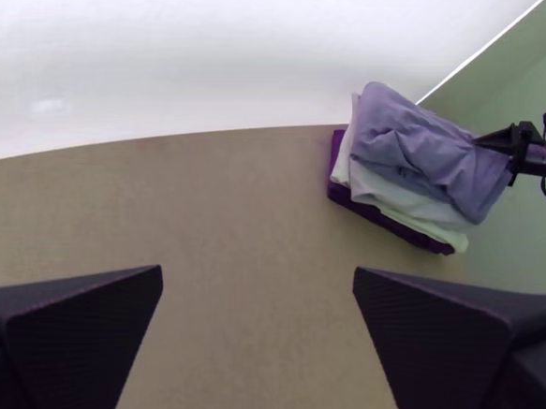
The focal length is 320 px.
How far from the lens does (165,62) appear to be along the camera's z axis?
1.185ft

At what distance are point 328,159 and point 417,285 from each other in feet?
1.699

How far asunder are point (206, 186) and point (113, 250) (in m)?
0.151

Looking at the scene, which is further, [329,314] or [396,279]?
[329,314]

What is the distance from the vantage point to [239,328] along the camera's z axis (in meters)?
0.361

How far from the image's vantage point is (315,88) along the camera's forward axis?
1.952 feet

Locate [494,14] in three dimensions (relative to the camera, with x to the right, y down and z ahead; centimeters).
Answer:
(58.4, -48.0, 57.8)

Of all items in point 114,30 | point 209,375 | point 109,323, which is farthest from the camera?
point 209,375

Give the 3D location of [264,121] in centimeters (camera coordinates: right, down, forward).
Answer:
(-1.4, -14.6, 55.5)

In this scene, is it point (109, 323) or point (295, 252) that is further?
point (295, 252)

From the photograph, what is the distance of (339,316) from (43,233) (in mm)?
401

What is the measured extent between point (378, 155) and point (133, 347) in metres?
0.437

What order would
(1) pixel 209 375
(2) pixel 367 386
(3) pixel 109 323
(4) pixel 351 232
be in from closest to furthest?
1. (3) pixel 109 323
2. (1) pixel 209 375
3. (2) pixel 367 386
4. (4) pixel 351 232

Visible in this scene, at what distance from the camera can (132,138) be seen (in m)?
0.395

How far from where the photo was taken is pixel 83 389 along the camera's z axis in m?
0.057

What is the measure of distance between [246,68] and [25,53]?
31.0cm

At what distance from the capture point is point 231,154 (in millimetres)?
465

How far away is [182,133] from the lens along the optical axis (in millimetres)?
434

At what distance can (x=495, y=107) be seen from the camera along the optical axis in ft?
4.844

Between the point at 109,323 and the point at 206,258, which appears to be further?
the point at 206,258

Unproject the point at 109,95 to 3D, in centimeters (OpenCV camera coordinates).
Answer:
(-21.0, -13.9, 36.2)

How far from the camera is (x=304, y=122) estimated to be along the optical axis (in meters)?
0.611

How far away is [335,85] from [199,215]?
1.338 feet
